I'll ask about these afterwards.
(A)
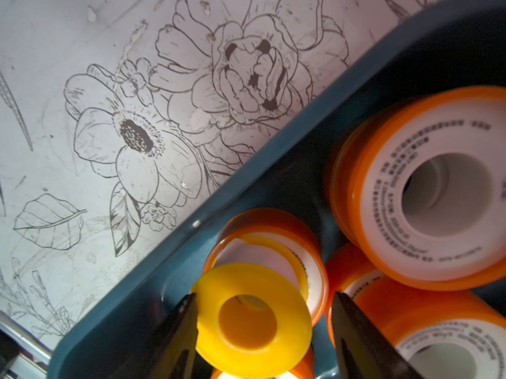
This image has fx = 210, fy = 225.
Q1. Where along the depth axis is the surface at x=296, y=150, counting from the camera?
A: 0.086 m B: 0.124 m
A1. B

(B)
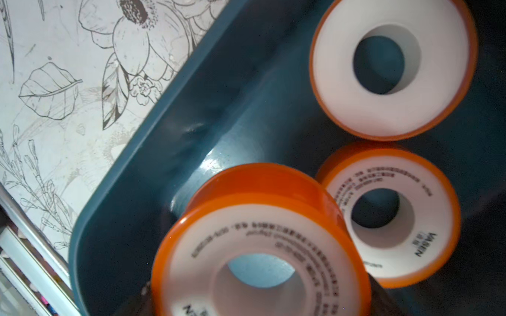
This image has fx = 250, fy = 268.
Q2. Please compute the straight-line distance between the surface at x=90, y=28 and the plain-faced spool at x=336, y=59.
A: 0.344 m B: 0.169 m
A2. B

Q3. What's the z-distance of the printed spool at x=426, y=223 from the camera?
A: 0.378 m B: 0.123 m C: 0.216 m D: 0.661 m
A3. B

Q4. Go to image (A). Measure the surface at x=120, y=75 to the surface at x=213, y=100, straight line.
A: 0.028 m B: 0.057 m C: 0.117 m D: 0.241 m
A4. B

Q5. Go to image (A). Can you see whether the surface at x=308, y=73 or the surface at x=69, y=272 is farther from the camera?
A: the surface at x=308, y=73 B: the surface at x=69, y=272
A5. B

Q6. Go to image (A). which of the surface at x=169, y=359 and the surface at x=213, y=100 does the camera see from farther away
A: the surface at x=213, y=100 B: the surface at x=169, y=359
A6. A

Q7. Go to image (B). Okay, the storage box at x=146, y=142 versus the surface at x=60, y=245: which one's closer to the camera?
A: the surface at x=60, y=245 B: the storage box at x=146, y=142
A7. B

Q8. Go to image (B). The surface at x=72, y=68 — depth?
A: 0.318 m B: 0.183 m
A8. B

